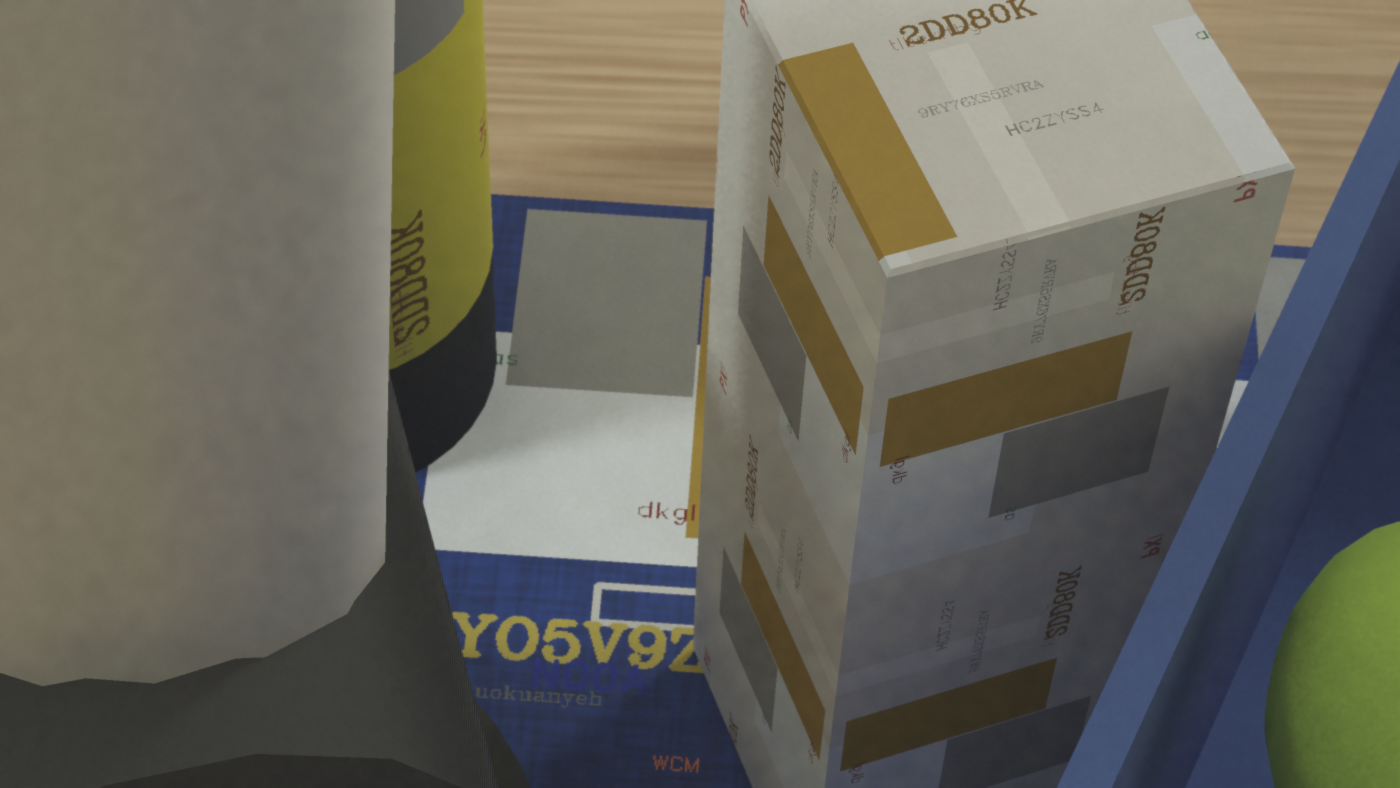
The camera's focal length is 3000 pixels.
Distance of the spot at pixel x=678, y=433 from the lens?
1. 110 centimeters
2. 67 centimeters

2

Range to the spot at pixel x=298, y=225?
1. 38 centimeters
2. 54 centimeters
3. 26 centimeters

1

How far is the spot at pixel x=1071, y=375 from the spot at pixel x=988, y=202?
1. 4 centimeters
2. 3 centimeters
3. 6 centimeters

1

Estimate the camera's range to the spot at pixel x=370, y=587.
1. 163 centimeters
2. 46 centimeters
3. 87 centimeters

2

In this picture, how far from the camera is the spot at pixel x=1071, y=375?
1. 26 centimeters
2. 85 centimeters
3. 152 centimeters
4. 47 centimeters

4

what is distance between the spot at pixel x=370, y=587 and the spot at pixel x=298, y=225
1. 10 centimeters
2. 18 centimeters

1

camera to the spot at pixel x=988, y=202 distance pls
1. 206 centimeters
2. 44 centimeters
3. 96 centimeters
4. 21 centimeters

2

